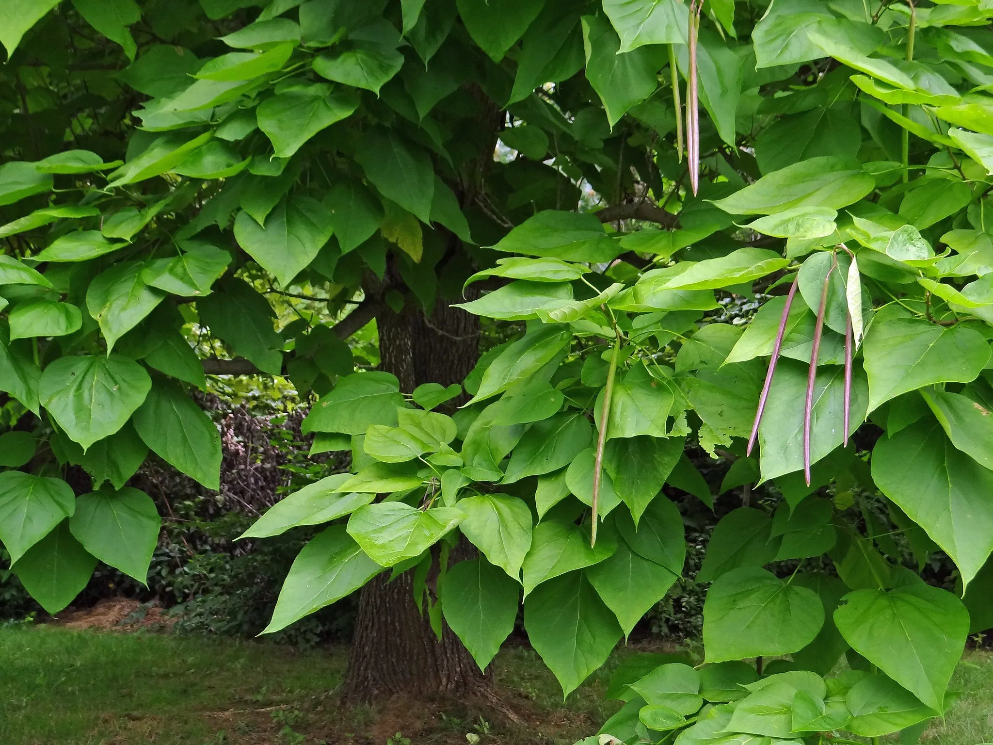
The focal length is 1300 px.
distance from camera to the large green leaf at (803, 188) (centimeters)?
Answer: Roughly 204.9 centimeters from the viewpoint.
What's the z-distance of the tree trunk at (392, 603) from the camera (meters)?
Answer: The tree trunk at (392, 603) sits about 4.765 meters away.
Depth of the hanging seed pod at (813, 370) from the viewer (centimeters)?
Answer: Depth: 185.2 centimeters.
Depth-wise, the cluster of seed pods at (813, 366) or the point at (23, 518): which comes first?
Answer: The cluster of seed pods at (813, 366) is closest.
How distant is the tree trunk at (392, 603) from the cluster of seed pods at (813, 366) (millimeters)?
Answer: The distance is about 3144 millimeters.
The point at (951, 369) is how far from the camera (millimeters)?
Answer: Approximately 1832 millimeters.
